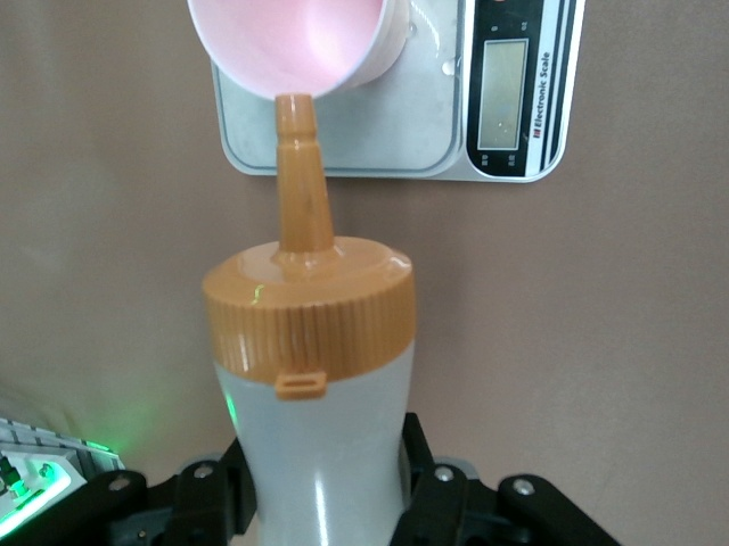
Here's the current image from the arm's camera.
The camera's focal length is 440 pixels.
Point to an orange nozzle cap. column 305, row 307
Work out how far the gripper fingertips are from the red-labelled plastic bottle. not in the image
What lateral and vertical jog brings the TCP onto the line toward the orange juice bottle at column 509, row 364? not found
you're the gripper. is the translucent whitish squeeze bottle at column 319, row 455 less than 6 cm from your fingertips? no
